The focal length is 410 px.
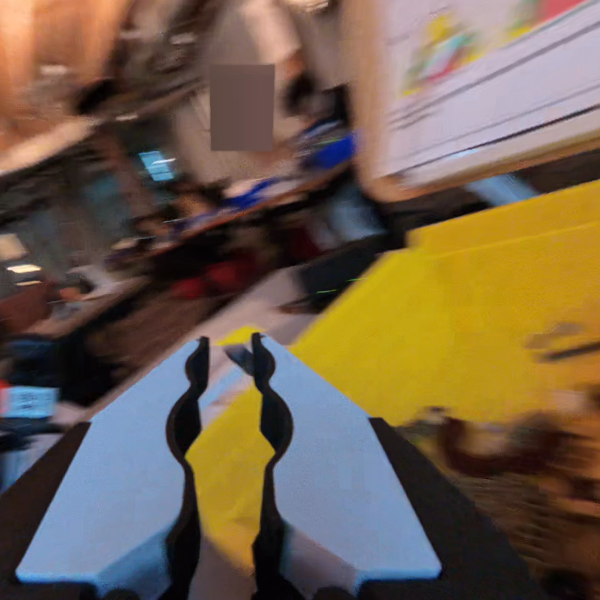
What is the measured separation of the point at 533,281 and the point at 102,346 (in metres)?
3.878

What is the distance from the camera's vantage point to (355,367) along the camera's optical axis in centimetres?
31.8

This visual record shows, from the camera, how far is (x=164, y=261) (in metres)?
4.611

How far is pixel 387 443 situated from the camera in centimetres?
8.7

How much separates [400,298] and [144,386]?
0.943 feet

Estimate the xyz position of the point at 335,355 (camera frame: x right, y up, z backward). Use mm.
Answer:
(24, -44, -307)

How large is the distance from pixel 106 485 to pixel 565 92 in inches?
13.34

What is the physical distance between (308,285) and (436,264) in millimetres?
288

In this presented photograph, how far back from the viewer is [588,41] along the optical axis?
0.295 meters

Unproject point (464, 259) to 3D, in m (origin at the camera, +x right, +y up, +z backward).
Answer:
(0.128, 0.026, -0.370)

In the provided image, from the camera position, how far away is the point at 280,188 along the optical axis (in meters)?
2.808

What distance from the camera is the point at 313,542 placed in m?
0.063

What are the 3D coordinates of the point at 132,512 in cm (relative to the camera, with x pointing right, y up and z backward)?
(-2.9, -3.8, -6.3)

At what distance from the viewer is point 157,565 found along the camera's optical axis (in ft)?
0.195

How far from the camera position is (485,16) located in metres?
0.344

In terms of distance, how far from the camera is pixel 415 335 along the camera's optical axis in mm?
365

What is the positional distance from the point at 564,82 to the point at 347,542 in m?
0.325
